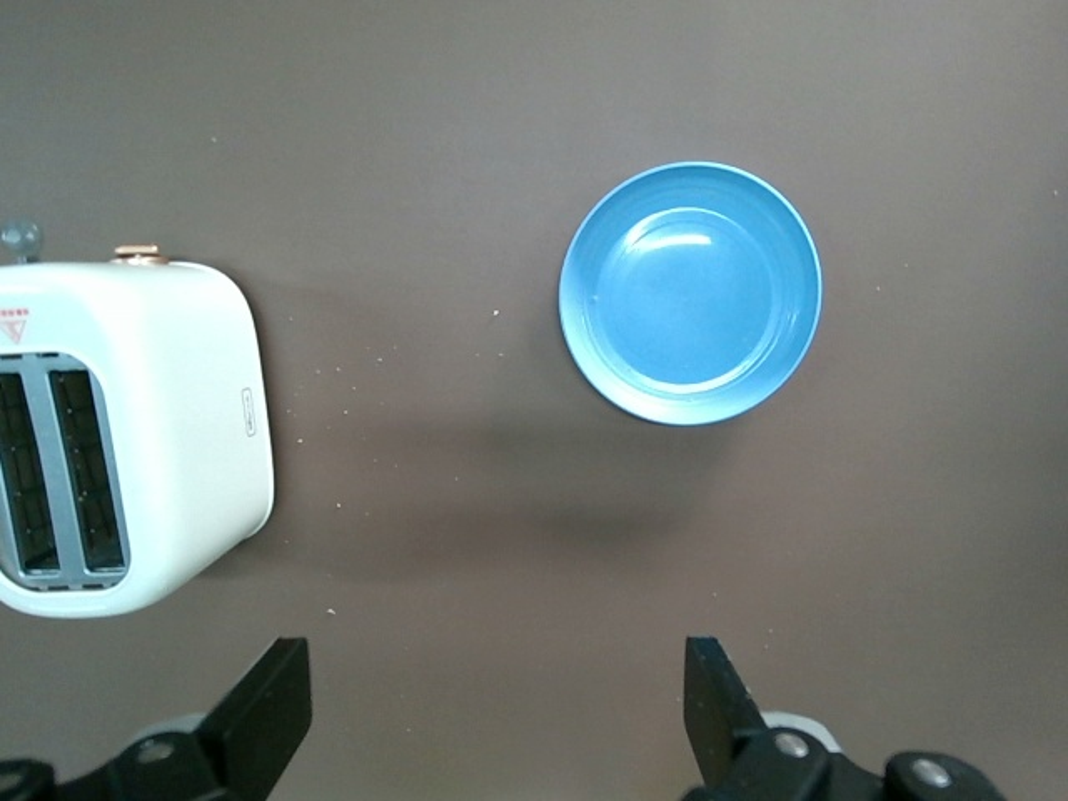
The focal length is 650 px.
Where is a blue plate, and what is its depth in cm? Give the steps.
Position in the image: (691, 287)
Edge pixels: (690, 162), (690, 424)
Apparent span = 424 - 162 = 262 px
Actual span: about 19.7 cm
Distance from the camera = focal length * actual span / apparent span = 650 * 19.7 / 262 = 48.9 cm
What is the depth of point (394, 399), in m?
0.539
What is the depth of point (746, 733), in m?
0.113
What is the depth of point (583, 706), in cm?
58.7
